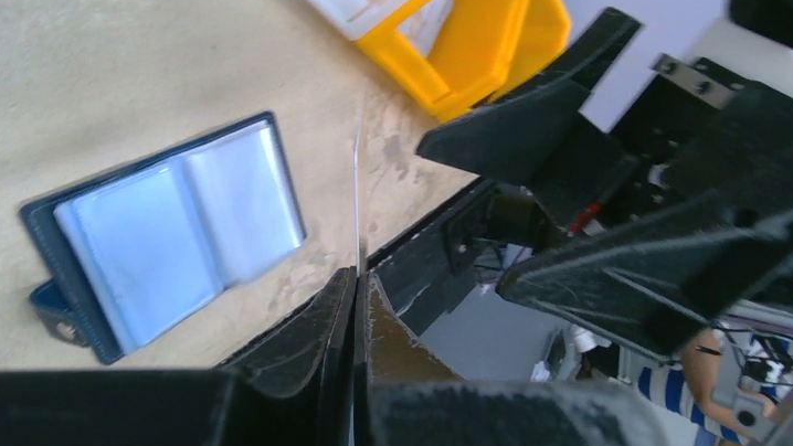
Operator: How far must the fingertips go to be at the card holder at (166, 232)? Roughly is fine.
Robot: It measures 7 inches.
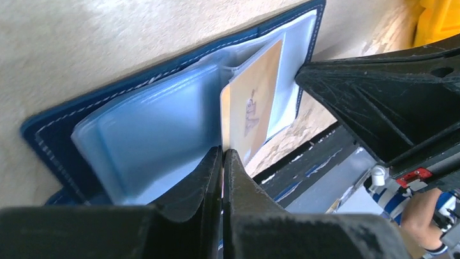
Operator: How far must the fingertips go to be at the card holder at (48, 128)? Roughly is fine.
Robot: It measures 3 inches.
